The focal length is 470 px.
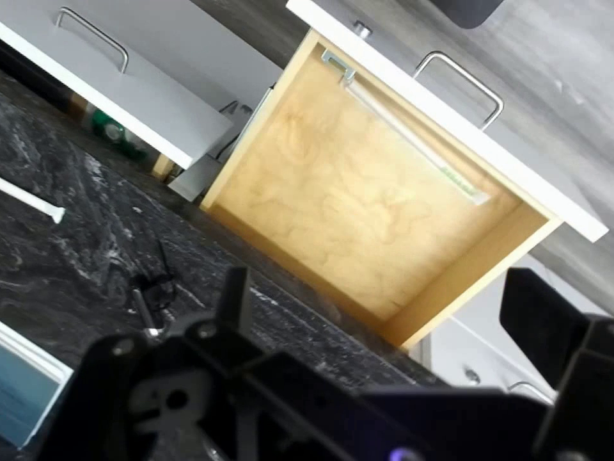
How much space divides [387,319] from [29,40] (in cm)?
63.0

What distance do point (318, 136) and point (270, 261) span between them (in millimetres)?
180

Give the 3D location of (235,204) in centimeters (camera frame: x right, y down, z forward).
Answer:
(-10.8, -3.9, 70.6)

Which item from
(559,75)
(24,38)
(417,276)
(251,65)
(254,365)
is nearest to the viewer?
(254,365)

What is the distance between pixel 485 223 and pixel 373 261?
165 mm

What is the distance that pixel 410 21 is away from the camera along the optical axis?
128.8 cm

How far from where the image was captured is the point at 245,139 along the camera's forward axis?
0.571 metres

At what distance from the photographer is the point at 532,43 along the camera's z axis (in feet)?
4.164

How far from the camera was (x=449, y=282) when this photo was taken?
65.6 cm

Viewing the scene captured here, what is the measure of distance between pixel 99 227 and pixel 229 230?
16.7cm

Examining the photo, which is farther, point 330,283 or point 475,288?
point 330,283

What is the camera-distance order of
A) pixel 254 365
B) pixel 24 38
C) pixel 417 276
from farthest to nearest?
pixel 417 276 → pixel 24 38 → pixel 254 365

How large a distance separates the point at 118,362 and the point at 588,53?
4.850 ft

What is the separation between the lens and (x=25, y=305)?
2.286 feet

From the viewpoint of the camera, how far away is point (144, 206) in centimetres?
56.4

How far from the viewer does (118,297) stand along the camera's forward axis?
64.4 cm

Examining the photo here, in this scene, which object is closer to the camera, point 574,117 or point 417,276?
point 417,276

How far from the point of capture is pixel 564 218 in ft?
1.728

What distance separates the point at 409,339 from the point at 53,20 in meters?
0.654

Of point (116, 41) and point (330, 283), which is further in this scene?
point (330, 283)

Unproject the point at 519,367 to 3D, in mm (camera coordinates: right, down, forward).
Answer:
(354, 229, 798)

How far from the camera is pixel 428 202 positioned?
25.58 inches

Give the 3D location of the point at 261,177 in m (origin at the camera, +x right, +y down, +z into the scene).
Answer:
(-0.067, -0.076, 0.677)
